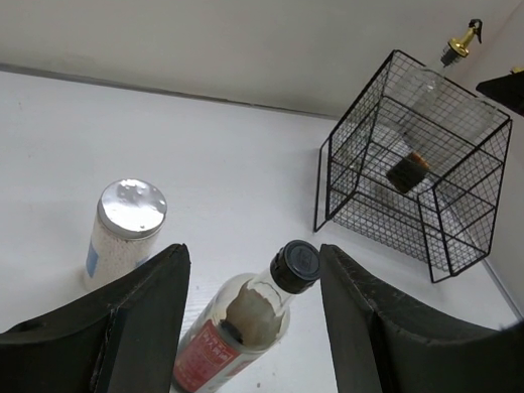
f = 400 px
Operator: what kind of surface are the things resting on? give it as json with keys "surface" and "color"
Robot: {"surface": "flat tabletop or counter", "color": "white"}
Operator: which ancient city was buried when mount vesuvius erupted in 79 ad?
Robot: pompeii
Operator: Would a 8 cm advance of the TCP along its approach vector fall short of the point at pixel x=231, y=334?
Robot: no
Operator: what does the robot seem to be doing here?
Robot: picking up a bottle
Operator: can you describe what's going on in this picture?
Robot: a black two-fingered gripper is reaching over a white surface, with a clear bottle with a black cap and a red label between its fingers. a silver-topped container stands to the left, and a black wire basket sits tilted at the right with a gold-topped bottle and a small dark object by it. a plain pale wall is behind everything.
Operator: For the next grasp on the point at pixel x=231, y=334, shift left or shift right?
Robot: left
